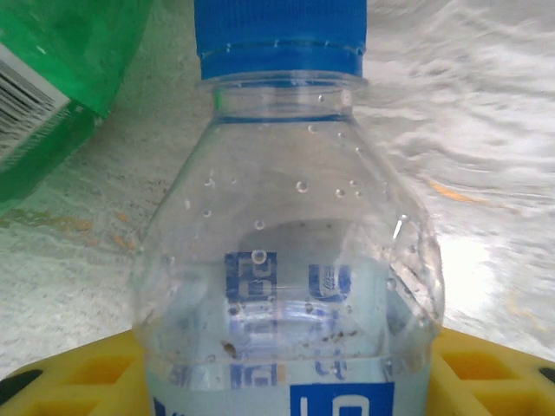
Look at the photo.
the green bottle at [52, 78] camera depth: 7.0 centimetres
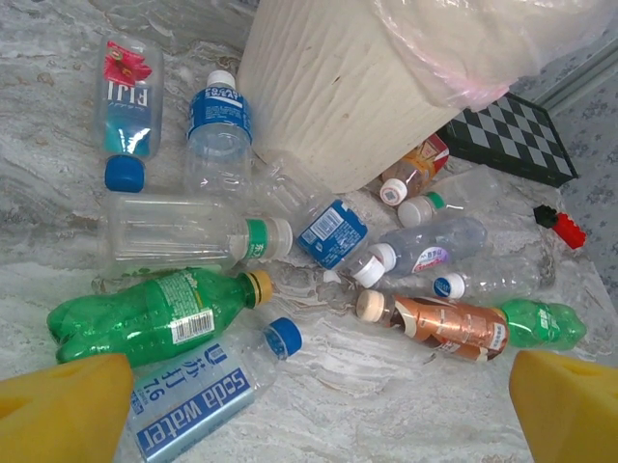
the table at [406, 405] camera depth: 38.6 centimetres
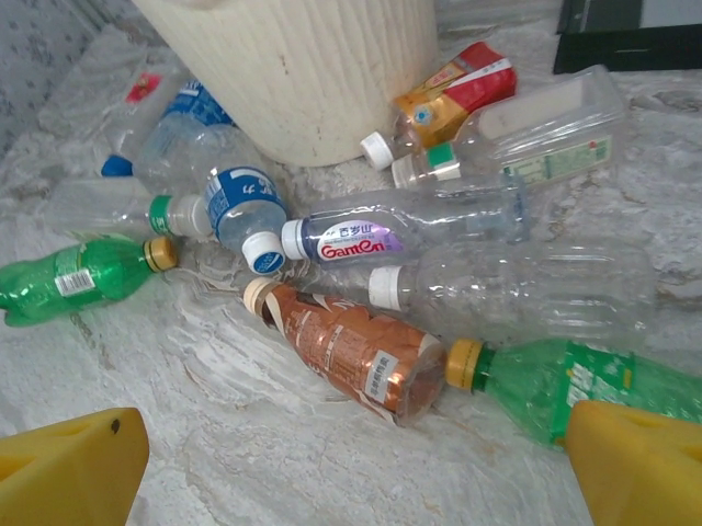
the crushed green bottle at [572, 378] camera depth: 21.2 centimetres
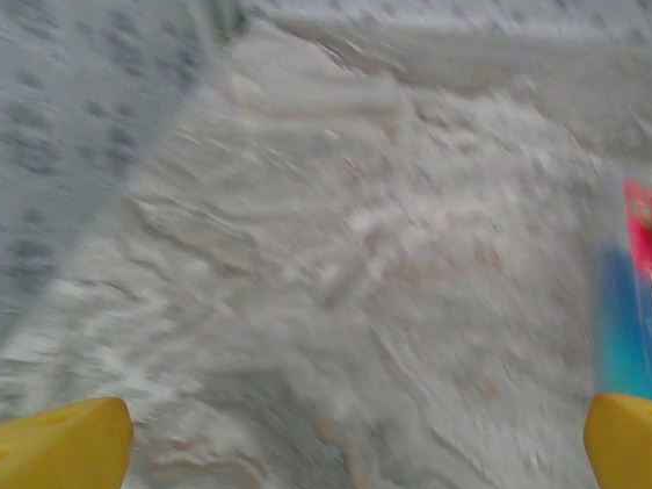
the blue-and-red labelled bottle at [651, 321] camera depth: 15.7 centimetres
